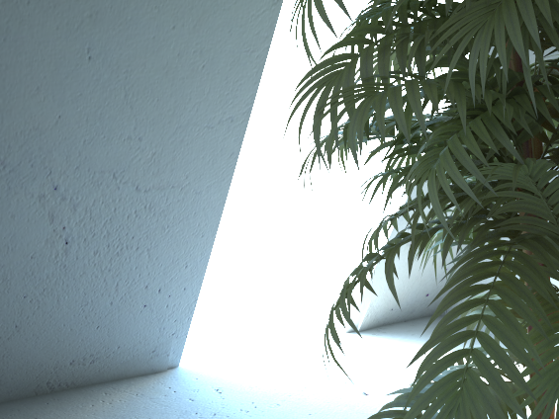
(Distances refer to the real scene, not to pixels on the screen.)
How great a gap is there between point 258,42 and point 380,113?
4.16 feet

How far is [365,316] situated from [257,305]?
477 millimetres

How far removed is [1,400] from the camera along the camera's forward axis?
277 centimetres

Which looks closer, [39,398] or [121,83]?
[121,83]

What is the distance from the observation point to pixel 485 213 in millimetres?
1269

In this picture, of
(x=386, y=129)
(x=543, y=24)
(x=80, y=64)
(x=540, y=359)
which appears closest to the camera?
(x=543, y=24)

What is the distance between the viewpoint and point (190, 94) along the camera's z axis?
2.19 meters

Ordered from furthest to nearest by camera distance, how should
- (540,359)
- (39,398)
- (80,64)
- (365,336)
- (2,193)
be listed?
(365,336) > (39,398) > (2,193) > (80,64) > (540,359)

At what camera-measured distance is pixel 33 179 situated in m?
2.19

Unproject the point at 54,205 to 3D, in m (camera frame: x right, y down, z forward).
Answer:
(-0.57, -0.01, 2.27)

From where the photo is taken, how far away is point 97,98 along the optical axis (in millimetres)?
2086

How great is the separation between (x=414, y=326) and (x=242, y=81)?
1.51 metres

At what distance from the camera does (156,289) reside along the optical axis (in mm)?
2681

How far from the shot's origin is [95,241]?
2.43m

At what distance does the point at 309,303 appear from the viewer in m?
3.56

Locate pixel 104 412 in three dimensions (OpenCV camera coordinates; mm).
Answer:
(-516, 601, 2652)

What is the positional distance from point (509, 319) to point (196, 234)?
1616 millimetres

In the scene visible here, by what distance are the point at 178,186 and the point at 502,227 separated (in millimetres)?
1381

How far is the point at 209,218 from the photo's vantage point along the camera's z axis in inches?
100

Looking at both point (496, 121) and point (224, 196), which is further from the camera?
point (224, 196)

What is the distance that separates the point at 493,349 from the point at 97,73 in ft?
4.29

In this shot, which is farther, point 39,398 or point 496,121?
point 39,398

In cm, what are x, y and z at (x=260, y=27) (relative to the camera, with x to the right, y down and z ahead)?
(-5, -44, 212)
